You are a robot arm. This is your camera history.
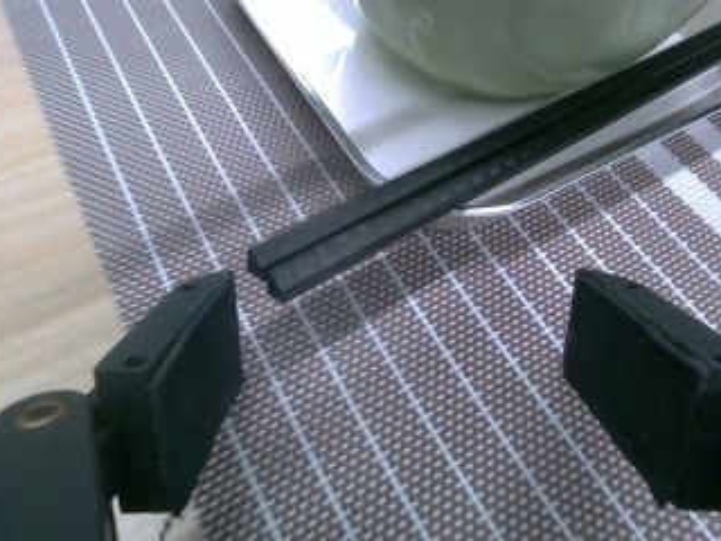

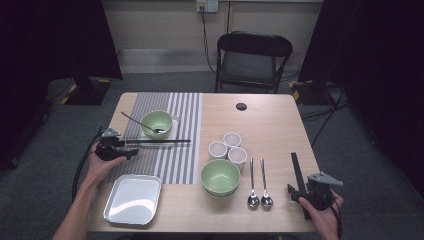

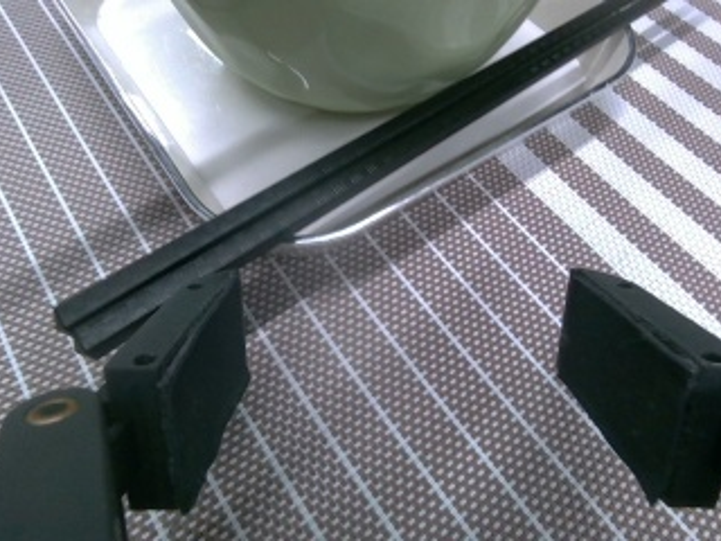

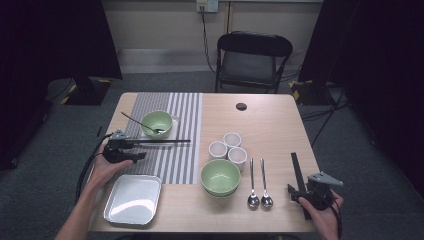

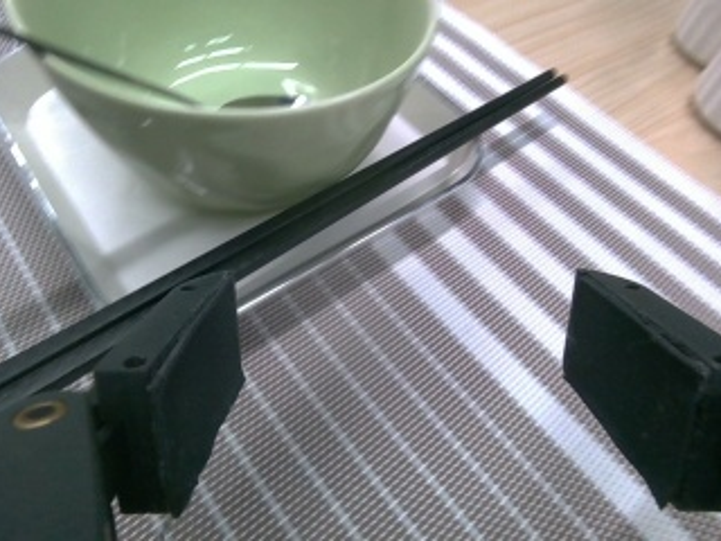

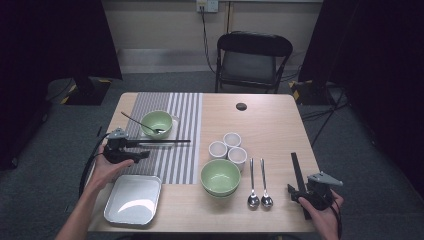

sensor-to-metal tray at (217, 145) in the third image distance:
14.6 cm
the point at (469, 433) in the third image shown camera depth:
11.2 cm
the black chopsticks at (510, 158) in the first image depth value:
11.9 cm
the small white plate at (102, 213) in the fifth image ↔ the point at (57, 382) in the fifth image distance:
7.9 cm
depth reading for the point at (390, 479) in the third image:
10.6 cm
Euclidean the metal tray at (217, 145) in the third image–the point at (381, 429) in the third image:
9.4 cm
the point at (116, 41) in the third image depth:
16.5 cm
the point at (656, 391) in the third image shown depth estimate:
7.1 cm
